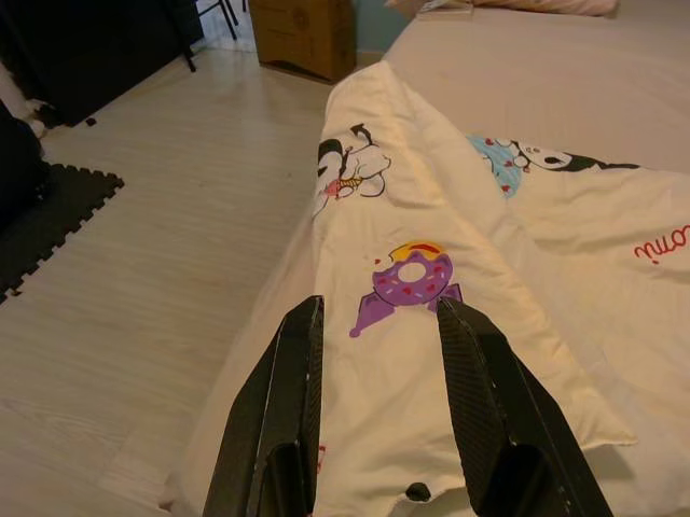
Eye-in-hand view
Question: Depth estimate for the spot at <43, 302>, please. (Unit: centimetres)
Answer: 107.5 cm

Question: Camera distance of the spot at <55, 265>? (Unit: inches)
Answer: 45.7 in

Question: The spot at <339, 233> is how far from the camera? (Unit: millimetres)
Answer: 525 mm

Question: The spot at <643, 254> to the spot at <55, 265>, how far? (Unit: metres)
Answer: 1.294 m

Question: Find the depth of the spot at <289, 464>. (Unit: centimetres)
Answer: 7.0 cm

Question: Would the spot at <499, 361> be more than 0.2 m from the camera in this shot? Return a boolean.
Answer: False

